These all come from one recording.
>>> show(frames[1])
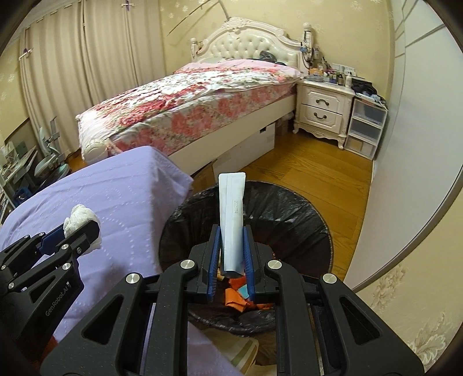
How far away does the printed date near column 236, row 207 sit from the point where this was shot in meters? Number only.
0.128
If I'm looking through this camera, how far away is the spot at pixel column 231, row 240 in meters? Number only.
0.110
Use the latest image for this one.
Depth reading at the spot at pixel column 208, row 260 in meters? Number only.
0.080
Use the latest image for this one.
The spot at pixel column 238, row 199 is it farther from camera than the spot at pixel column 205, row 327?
No
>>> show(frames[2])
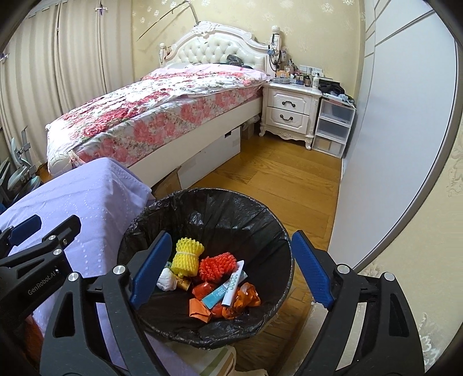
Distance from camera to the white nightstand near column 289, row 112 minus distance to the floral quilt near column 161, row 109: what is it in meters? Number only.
0.734
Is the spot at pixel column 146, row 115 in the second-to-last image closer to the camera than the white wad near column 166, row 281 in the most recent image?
No
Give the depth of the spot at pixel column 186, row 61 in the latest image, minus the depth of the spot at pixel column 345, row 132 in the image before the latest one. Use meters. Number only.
0.643
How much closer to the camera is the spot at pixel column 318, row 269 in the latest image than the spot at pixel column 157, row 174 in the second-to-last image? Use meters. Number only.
0.230
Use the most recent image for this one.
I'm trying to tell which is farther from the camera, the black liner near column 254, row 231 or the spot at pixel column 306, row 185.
spot at pixel column 306, row 185
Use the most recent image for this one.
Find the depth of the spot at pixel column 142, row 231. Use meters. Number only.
0.278
